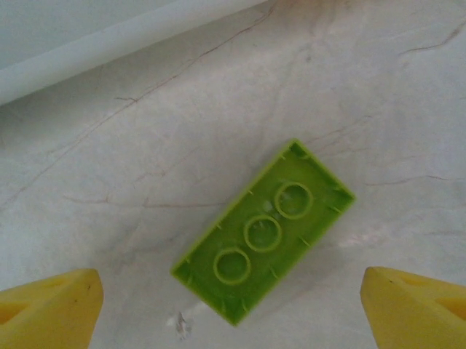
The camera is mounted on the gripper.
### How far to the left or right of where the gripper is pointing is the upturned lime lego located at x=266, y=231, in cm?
1.3 cm to the right.

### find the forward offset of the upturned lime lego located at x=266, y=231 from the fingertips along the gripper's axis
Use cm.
1.6 cm.

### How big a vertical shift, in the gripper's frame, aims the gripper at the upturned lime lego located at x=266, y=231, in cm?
0.9 cm up.

